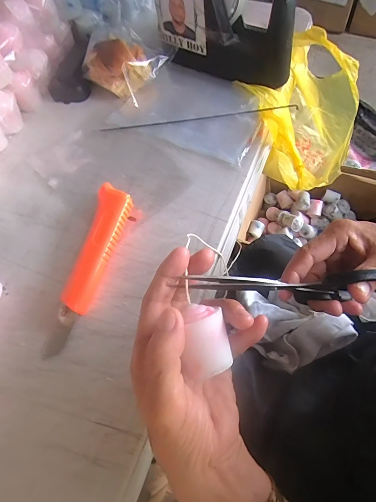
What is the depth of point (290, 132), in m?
0.38
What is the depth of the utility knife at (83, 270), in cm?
29.2
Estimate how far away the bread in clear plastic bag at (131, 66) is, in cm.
40.8
